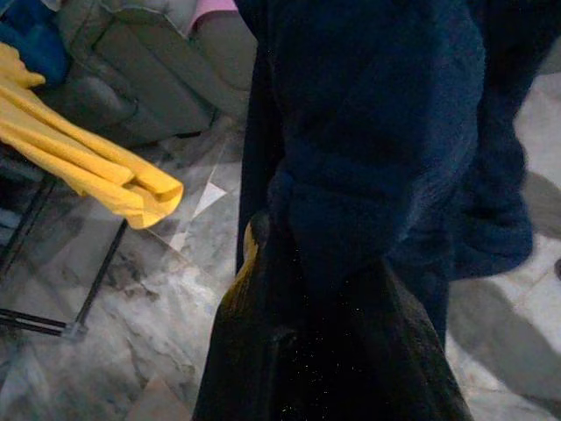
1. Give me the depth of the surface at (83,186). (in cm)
68.2 cm
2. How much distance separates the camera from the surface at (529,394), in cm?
60.2 cm
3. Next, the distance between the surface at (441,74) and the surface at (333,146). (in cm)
2.3 cm
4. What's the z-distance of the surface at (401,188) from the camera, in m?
0.062 m
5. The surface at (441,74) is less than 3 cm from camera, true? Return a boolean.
false
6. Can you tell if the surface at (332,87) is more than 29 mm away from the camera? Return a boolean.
true
